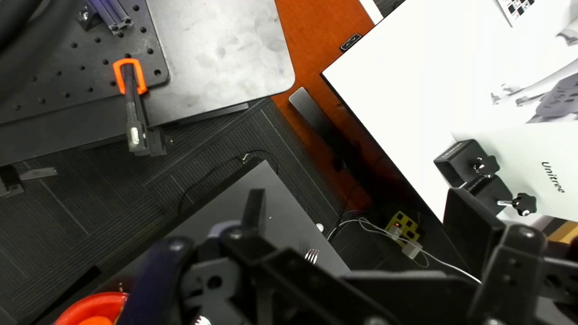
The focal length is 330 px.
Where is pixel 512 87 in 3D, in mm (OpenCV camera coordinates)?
(551, -190, 827)

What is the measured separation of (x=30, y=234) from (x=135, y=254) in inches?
35.36

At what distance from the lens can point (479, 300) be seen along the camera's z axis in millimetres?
76

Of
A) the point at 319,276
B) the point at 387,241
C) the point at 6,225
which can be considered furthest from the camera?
the point at 387,241

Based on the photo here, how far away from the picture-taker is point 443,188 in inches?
32.29

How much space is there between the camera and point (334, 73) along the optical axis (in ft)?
2.435

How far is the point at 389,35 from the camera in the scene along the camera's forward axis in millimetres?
760

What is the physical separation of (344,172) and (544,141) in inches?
34.85

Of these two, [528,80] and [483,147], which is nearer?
[483,147]

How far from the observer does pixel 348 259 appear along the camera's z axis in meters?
1.513

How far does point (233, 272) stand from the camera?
0.372ft

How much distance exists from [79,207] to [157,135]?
87.5 centimetres

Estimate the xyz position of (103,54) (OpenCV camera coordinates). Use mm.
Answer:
(-276, -160, 485)

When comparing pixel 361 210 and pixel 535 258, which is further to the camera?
pixel 361 210

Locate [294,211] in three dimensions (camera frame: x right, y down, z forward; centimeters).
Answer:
(0.5, 9.5, 64.3)

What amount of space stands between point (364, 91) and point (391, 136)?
4.89 inches

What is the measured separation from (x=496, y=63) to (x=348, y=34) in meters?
0.735

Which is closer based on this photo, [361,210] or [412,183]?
[412,183]

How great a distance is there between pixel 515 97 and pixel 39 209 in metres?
1.520

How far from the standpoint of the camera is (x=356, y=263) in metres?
1.526

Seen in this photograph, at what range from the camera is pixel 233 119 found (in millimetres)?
1333

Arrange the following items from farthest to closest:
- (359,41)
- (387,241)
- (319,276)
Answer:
(387,241) > (359,41) > (319,276)

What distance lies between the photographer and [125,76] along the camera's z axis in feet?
1.560
